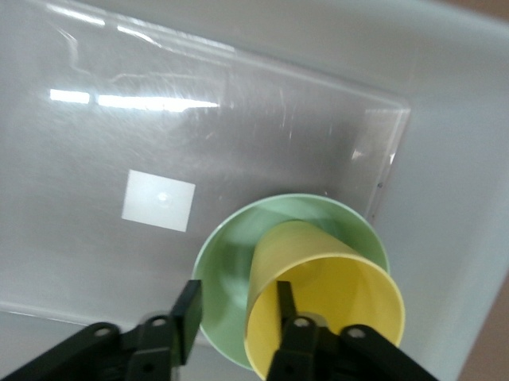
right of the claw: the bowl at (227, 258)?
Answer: no
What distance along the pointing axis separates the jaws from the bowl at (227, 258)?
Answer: around 5.1 cm
